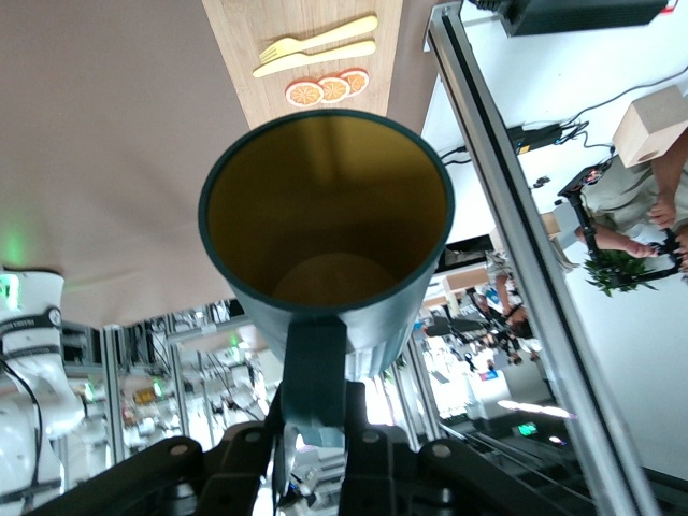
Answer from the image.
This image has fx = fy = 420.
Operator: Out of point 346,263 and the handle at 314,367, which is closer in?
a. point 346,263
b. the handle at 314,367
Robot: b
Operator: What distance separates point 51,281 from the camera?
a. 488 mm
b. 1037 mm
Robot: b
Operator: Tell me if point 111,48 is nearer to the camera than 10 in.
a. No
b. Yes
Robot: a
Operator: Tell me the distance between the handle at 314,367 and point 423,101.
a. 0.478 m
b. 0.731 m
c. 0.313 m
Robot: b
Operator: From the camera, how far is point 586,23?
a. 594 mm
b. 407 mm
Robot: a
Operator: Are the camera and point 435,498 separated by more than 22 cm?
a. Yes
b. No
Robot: b
